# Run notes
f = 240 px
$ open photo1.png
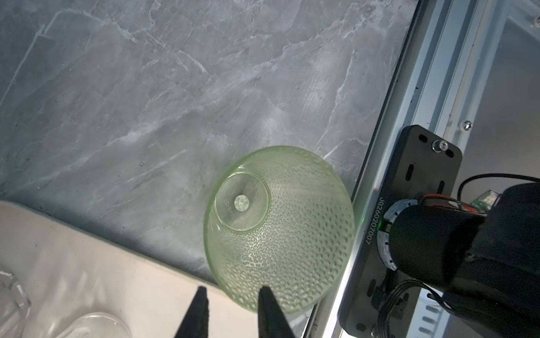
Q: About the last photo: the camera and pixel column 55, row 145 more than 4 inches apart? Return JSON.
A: {"value": true}
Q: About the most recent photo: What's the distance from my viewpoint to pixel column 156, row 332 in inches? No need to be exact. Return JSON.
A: {"value_in": 7}
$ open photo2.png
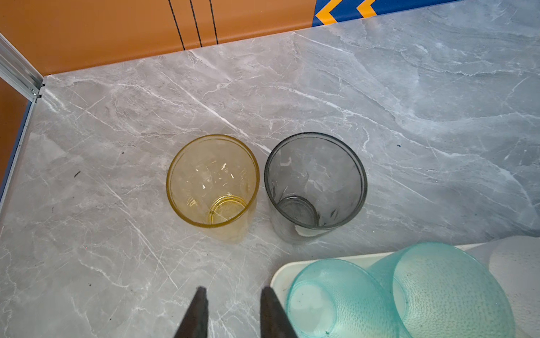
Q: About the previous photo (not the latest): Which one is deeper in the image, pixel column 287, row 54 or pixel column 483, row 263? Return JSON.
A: {"value": "pixel column 287, row 54"}
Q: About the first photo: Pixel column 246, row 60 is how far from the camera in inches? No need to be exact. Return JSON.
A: {"value_in": 8}
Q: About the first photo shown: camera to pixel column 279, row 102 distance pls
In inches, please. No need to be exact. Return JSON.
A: {"value_in": 9}
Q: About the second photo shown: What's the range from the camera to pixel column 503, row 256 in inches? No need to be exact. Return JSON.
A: {"value_in": 9}
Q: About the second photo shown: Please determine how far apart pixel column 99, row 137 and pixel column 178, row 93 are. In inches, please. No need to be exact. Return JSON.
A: {"value_in": 6}
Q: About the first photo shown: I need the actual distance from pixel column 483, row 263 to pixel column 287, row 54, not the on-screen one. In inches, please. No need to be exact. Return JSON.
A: {"value_in": 8}
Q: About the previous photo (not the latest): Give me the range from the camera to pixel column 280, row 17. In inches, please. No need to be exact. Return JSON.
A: {"value_in": 9}
